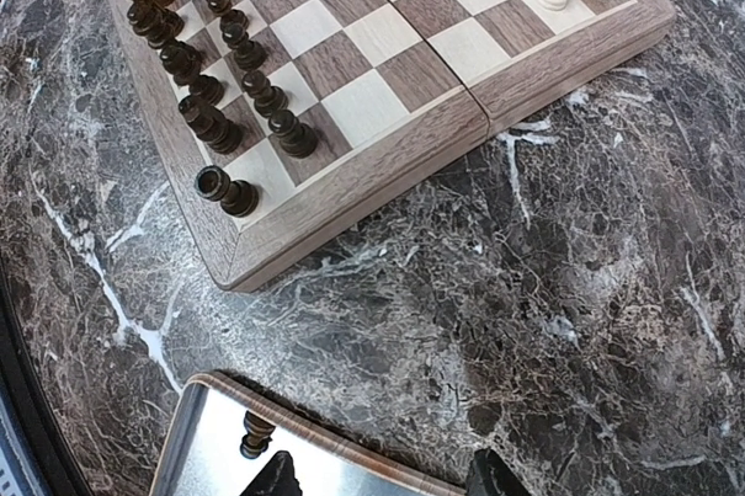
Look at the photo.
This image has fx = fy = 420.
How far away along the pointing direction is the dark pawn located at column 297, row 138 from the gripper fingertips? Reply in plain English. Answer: Around 11.3 centimetres to go.
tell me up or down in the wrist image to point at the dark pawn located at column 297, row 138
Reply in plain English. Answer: Up, in the image.
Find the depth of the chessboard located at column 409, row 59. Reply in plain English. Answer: 18.2 centimetres from the camera.
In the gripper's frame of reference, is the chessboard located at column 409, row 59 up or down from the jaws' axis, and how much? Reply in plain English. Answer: It's 9.2 centimetres up.
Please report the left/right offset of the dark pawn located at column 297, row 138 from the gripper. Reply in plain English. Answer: Roughly 3.7 centimetres to the left.
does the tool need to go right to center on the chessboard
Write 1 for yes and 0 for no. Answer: 1
